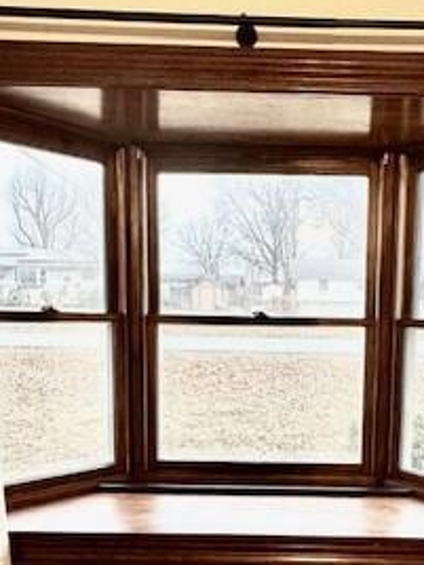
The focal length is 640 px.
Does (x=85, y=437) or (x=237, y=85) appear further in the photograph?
(x=85, y=437)

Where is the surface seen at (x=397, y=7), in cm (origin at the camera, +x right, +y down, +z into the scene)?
(60, -86, 210)

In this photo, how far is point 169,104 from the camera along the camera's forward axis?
7.64ft

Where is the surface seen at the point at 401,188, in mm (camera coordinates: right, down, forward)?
(778, -372, 2595)

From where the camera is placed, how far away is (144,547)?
2.12m

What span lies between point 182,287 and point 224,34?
0.99 m

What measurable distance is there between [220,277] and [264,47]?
924mm

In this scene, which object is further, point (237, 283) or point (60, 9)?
point (237, 283)

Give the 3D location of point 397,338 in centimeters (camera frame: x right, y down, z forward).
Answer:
(77, 23, 256)

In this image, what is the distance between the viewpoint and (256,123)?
8.09 ft

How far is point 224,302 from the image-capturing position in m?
2.70

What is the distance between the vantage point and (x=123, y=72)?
219cm

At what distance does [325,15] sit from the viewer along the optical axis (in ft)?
6.99

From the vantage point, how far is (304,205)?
2693 mm

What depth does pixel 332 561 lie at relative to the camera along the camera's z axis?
6.67ft

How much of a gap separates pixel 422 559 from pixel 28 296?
1.76 m

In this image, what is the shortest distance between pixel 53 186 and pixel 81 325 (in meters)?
0.55

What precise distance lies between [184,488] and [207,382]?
1.48ft

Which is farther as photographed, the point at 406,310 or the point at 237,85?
the point at 406,310

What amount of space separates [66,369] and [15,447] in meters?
0.35

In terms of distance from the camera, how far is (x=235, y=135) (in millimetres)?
2633
